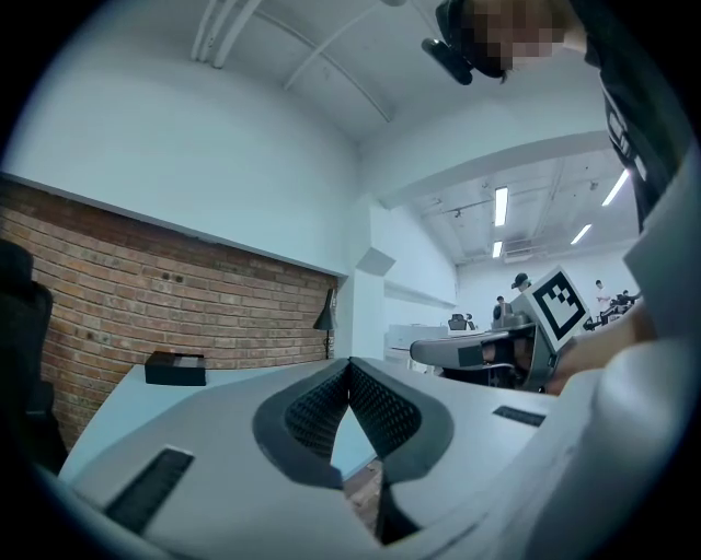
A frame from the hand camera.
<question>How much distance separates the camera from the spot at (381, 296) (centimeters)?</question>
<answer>144.3 cm</answer>
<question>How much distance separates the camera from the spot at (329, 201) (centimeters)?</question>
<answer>119.9 cm</answer>
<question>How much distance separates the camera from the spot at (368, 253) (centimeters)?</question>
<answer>119.0 cm</answer>
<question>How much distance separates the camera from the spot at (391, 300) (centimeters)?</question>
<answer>202.4 cm</answer>
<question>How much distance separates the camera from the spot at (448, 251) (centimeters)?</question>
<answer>445.8 cm</answer>
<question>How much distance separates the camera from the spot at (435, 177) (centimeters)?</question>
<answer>104.6 cm</answer>
